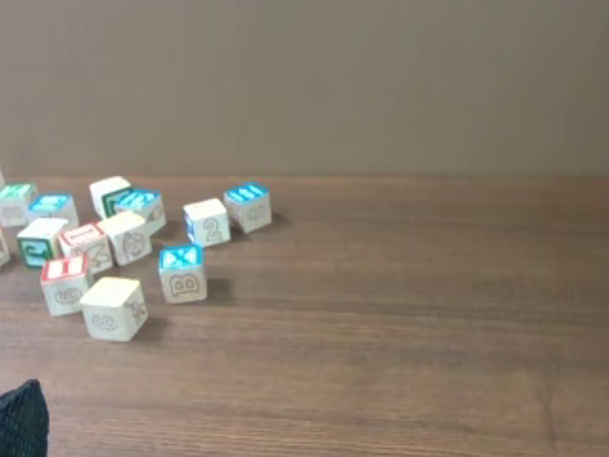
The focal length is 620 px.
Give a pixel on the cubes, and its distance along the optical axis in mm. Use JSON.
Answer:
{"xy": [114, 306], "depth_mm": 408}

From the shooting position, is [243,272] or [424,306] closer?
[424,306]

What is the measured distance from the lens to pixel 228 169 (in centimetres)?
65.4

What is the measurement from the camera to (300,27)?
566 millimetres

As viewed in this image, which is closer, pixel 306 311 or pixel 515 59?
pixel 306 311

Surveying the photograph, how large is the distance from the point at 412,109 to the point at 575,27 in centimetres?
16.3

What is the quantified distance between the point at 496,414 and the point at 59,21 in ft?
1.75

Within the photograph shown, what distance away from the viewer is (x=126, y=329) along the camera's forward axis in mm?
416

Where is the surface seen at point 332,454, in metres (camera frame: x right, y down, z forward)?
(0.015, 0.115, 0.321)

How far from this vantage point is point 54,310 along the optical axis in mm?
451

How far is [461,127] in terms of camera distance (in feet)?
1.92

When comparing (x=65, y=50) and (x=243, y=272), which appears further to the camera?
(x=65, y=50)

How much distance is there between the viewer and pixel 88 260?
465 millimetres

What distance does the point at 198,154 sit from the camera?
65.2 centimetres

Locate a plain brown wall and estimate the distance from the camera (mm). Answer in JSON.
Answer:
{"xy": [350, 10], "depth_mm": 550}

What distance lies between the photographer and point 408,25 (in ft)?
1.80

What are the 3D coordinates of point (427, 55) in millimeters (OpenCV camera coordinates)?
(115, -161, 558)

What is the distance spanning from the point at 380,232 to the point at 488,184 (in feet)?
0.44

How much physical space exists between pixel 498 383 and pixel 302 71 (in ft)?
1.17
